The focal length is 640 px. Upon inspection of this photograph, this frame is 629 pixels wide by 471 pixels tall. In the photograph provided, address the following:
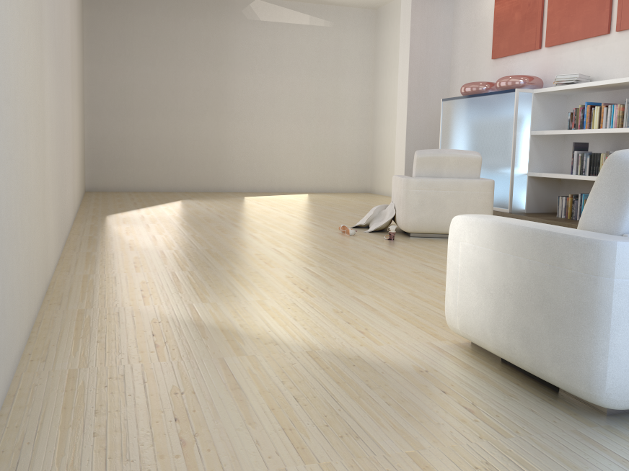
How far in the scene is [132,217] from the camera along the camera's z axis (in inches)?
288

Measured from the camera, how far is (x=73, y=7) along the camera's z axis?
23.6ft

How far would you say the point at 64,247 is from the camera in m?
5.04

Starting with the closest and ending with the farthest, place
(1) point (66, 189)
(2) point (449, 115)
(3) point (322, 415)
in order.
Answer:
(3) point (322, 415) → (1) point (66, 189) → (2) point (449, 115)

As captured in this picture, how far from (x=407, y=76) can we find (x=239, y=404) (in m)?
8.22

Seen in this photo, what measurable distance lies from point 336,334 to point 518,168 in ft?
16.6

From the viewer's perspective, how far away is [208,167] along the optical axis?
11771 mm

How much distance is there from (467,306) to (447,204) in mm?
3614

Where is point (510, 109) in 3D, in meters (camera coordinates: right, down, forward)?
(2.21, -1.43, 7.21)

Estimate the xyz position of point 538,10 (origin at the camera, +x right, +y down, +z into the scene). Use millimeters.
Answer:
(2708, -2726, 7687)

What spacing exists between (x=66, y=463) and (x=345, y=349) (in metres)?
1.26

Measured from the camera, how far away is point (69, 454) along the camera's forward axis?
1.68 m

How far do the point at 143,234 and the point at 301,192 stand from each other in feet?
21.9

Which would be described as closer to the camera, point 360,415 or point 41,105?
point 360,415

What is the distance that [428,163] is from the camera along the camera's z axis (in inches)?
240

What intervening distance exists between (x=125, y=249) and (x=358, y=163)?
816 centimetres

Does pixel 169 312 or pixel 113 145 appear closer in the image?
pixel 169 312

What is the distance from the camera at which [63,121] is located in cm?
516

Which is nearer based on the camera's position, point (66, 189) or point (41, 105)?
point (41, 105)

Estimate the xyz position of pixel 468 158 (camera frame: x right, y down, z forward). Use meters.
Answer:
(1.46, -0.73, 6.07)

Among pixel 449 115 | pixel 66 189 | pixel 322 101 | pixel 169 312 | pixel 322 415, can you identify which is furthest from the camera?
pixel 322 101

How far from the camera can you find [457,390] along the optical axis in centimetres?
221

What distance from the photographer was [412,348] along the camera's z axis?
267 cm
